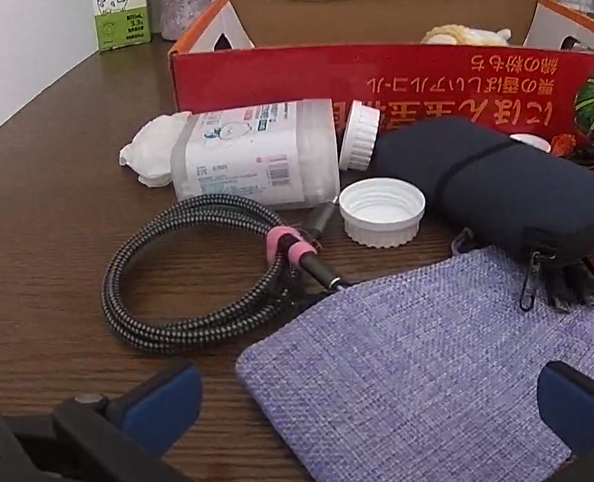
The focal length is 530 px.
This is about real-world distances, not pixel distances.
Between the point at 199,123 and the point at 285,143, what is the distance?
6.0 cm

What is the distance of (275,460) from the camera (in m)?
0.16

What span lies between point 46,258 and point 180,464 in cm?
15.4

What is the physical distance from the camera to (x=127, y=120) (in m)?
0.41

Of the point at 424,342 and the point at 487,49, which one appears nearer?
the point at 424,342

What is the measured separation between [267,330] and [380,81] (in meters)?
0.17

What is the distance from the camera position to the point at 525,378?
6.76 inches

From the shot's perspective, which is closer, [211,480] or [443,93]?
[211,480]

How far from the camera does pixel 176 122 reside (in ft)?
1.01

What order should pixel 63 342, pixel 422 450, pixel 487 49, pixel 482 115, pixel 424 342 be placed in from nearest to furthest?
pixel 422 450, pixel 424 342, pixel 63 342, pixel 487 49, pixel 482 115

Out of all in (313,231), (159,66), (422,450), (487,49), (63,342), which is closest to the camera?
(422,450)

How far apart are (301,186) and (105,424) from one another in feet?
0.62

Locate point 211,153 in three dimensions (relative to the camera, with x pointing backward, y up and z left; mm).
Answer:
(-257, 43, 43)

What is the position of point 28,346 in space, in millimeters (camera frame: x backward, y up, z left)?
(-212, -47, 122)

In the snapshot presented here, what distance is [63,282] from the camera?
0.25 m

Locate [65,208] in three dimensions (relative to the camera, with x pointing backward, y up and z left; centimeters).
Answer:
(-30.7, 2.0, 14.5)

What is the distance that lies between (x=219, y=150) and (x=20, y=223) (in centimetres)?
14.6

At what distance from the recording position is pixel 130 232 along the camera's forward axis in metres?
0.28

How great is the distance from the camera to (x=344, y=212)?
250 millimetres

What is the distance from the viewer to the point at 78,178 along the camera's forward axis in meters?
0.34

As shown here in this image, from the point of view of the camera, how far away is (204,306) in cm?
22.5

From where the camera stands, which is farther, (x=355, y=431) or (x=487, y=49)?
(x=487, y=49)

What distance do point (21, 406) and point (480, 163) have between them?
0.774 ft
